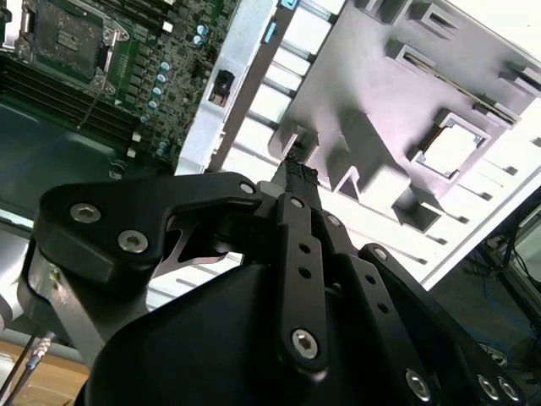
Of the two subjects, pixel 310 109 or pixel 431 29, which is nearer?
pixel 431 29

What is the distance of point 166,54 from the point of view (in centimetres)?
31.8

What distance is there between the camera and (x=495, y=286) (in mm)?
1589

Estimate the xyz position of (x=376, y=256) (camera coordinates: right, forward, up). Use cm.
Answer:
(3.7, 11.5, -1.9)

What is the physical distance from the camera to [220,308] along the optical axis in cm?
7.1

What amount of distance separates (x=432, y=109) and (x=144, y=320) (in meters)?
0.367

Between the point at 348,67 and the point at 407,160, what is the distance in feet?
0.417

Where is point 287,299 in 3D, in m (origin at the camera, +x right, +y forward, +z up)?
(0.004, 0.072, -0.021)

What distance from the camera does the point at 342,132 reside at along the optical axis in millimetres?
366

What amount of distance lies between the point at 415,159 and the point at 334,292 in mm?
316

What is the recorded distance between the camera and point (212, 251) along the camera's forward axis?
0.108 metres

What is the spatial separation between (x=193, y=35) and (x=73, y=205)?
281mm

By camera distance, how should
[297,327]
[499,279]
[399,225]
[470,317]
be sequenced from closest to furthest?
[297,327]
[399,225]
[499,279]
[470,317]

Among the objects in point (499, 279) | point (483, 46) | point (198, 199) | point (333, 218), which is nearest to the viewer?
point (198, 199)

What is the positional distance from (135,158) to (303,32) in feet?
0.718

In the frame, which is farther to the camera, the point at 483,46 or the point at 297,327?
the point at 483,46

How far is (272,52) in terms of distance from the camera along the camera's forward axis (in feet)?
1.049

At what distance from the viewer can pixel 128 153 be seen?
13.94 inches

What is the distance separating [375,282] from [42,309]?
0.086m

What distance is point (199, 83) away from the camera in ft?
1.084

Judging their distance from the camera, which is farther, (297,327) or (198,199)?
(198,199)

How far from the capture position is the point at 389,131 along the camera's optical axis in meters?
0.365

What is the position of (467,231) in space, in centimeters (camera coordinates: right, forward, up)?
(26.1, 43.8, -3.9)
